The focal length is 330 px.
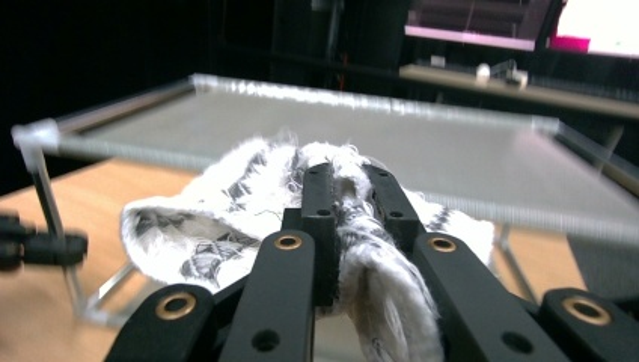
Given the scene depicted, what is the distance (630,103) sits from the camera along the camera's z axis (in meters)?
1.101

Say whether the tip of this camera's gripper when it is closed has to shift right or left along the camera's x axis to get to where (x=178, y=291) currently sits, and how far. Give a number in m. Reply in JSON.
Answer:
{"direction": "left", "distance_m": 0.035}

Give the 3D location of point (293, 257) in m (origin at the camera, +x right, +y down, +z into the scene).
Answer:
(-0.005, 0.016, 0.068)

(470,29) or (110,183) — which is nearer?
(110,183)

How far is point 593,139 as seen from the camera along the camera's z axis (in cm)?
145.1

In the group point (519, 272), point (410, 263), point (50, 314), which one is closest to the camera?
point (410, 263)

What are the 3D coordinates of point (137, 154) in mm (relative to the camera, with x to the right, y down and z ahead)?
(-132, -19, 238)

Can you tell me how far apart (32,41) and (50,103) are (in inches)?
7.33

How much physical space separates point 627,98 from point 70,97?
194.0 centimetres

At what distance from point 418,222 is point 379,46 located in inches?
72.05

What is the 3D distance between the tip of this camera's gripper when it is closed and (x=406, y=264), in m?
0.043

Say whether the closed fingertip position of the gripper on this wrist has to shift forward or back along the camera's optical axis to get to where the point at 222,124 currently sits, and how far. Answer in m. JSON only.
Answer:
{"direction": "forward", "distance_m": 0.207}

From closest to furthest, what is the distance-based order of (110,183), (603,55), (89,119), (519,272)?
1. (89,119)
2. (519,272)
3. (110,183)
4. (603,55)

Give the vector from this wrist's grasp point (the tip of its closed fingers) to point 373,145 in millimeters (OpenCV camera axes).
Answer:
(42, -40, 196)

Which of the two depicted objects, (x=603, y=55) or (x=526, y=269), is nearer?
(x=526, y=269)

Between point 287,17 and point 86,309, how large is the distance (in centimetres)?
154.2

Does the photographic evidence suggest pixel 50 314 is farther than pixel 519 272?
No

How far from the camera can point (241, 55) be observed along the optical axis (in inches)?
60.36

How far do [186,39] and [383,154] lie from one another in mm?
1440

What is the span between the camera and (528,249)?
495 millimetres

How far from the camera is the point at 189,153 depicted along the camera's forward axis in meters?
0.252

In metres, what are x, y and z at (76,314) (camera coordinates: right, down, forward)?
(-0.245, 0.135, 0.327)

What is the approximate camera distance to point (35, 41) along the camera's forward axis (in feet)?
3.227

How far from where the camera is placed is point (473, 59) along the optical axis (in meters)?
1.603

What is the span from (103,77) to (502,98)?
1.437 m

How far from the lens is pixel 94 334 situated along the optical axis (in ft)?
1.018

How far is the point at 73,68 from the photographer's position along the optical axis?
3.586ft
